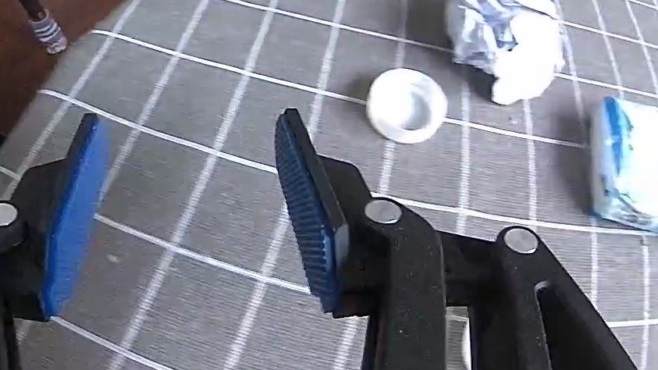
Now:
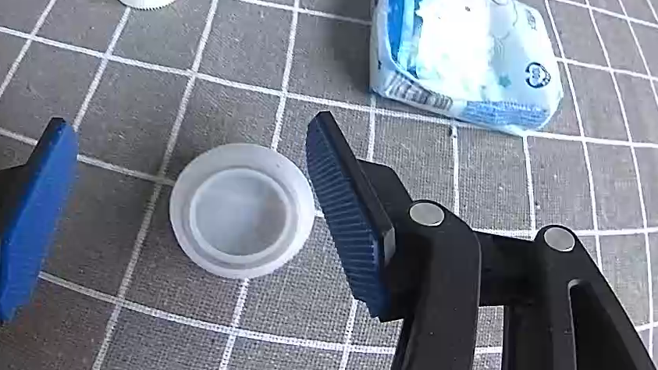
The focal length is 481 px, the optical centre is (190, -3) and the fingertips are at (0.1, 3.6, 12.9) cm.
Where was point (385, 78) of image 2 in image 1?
[611, 204]
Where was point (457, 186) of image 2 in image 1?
[646, 287]
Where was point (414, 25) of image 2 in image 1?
[628, 153]
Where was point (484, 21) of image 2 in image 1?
out of view
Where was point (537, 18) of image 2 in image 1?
out of view
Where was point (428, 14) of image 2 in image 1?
[636, 141]
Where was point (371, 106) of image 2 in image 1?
[592, 226]
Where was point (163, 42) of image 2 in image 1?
[430, 178]
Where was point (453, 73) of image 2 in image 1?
[651, 193]
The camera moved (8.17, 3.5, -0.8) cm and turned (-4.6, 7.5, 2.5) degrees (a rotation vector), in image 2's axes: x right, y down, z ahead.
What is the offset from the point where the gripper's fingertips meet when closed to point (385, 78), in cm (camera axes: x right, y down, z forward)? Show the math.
Same point in image 1: (611, 204)
Lens distortion: too large to triangulate
Estimated depth: about 15.2 cm
Right of the camera: about 6.6 cm
Down from the camera: about 2.8 cm
From the fingertips = (right, down, depth) - fingertips = (6.6, 2.8, 15.2) - (0.1, 3.6, 12.9) = (6.5, -0.8, 2.3) cm
Would the fingertips close on that exact spot? no
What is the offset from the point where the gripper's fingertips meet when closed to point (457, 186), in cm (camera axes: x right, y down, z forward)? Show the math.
Same point in image 1: (646, 287)
Lens distortion: too large to triangulate
Estimated depth: about 13.3 cm
Right of the camera: about 8.9 cm
Down from the camera: about 6.3 cm
From the fingertips = (right, down, depth) - fingertips = (8.9, 6.3, 13.3) - (0.1, 3.6, 12.9) = (8.8, 2.7, 0.4) cm
Would the fingertips close on that exact spot? no
